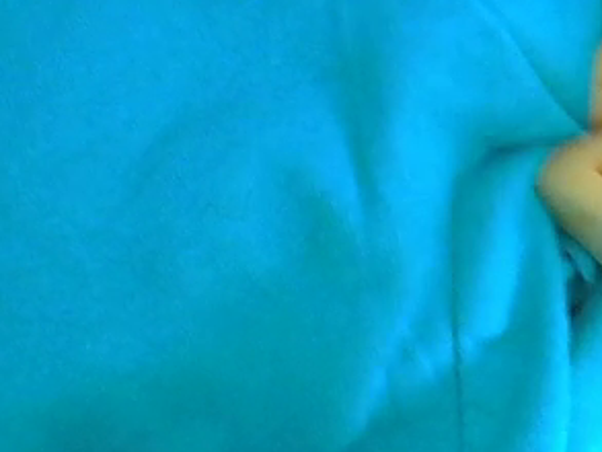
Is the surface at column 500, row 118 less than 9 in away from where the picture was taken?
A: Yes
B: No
A
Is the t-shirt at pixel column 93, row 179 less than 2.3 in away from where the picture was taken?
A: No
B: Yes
A
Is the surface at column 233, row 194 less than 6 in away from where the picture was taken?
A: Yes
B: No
A
